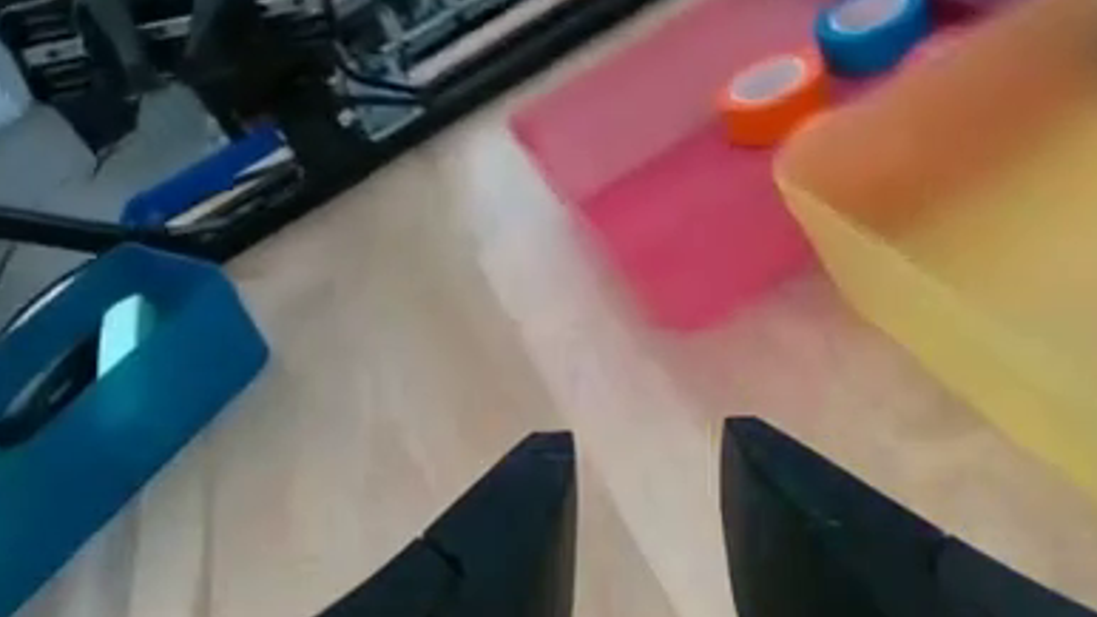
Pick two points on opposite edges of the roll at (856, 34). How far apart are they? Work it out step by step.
Real span ~ 5.9 cm
Opposite edges: (819, 47), (926, 11)
Apparent span = sqrt((926 - 819)**2 + (47 - 11)**2) = 113 px
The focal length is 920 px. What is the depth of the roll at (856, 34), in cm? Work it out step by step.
Distance = focal length * real span / apparent span = 920 * 5.9 / 113 = 48.0 cm
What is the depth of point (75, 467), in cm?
50.2
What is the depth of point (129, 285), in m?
0.646
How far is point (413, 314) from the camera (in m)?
0.547
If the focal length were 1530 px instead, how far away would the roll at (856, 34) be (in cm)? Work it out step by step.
Distance = focal length * real span / apparent span = 1530 * 5.9 / 113 = 79.9 cm
